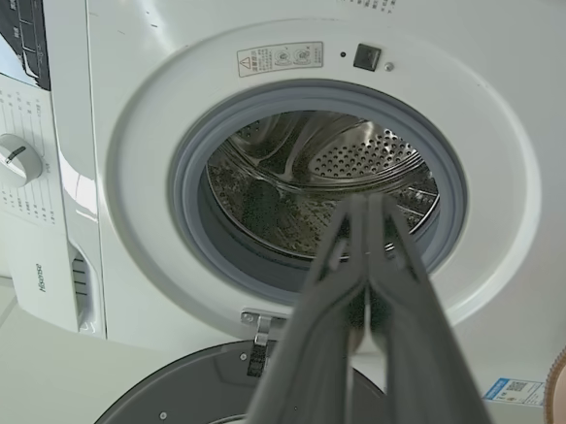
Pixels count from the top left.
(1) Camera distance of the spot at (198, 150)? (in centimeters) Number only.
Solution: 52.1
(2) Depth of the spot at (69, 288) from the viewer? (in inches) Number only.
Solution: 26.8
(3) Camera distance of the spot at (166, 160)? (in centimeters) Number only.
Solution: 53.8
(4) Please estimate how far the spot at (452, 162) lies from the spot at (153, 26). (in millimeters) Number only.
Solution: 317
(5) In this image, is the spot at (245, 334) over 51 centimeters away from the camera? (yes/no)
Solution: yes
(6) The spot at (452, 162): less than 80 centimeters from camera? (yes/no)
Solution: yes
